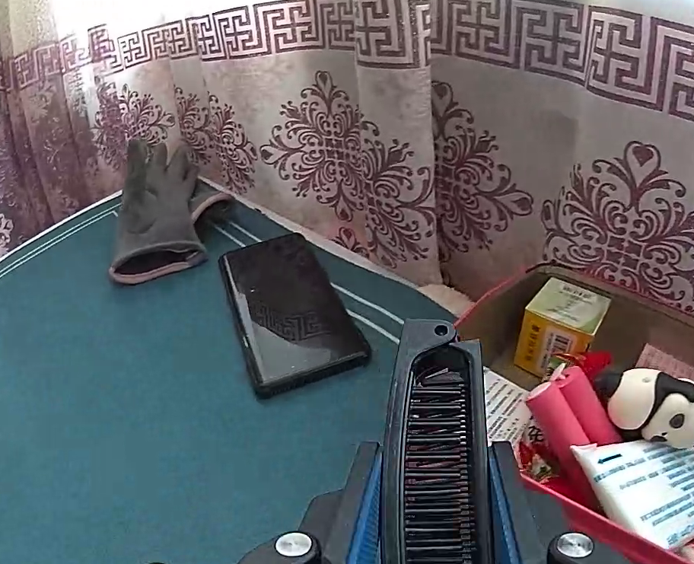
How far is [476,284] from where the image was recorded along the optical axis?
36.3 cm

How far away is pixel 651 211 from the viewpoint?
0.22 metres

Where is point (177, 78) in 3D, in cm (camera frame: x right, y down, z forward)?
(-21.7, -25.2, 51.7)

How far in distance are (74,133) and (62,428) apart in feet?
1.39

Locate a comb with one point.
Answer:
(438,499)

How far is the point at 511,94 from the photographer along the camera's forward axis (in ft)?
0.86

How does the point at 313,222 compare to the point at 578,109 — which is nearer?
the point at 578,109

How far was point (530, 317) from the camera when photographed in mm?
257

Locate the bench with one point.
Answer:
(10, 447)

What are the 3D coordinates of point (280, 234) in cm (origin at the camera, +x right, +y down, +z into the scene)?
(-6.2, -4.4, 42.9)

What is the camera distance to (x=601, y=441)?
164 mm

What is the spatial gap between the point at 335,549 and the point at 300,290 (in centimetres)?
27.5

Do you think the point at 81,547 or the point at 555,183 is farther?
the point at 555,183

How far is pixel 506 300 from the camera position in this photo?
0.878ft

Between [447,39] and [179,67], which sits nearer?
[447,39]

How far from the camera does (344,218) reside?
45.9 cm

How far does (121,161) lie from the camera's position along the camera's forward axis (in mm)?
572

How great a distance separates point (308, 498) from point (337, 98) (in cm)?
31.1

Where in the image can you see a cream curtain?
(657, 142)

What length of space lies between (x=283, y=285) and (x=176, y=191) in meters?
0.18
